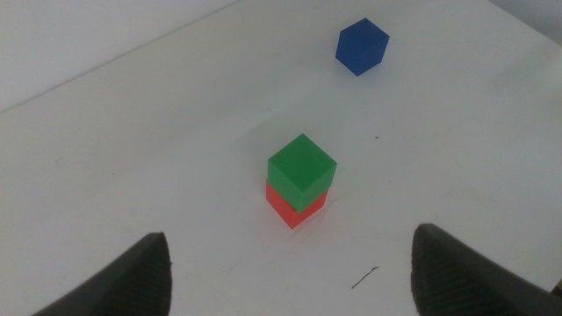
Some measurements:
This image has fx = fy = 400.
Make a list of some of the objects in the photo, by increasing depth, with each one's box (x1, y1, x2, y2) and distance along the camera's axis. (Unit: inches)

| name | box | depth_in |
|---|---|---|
| green cube | [268, 133, 336, 212] | 15.1 |
| red cube | [266, 182, 328, 229] | 17.7 |
| blue cube | [335, 18, 390, 76] | 22.5 |

